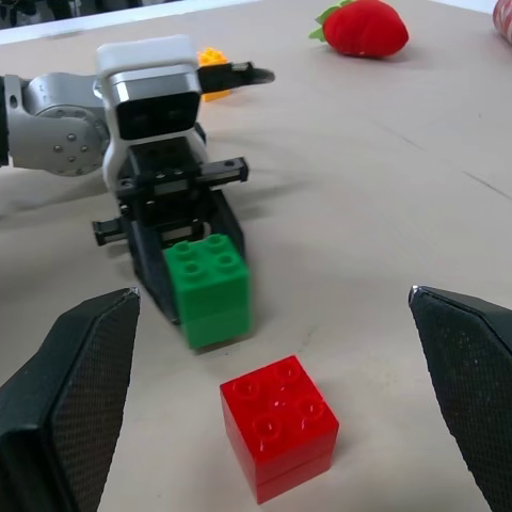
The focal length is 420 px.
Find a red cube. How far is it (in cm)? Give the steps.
Position in the image: (280, 425)
Edge pixels: (256, 369), (306, 481)
Span in pixels = √((306 - 256)² + (481 - 369)²) = 123 px
Physical span ≈ 4.4 cm
Depth = focal length × physical span / span in pixels = 420 × 4.4 / 123 = 15.0 cm
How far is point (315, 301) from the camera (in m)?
0.224
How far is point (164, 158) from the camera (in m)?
0.241
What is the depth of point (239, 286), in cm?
18.9
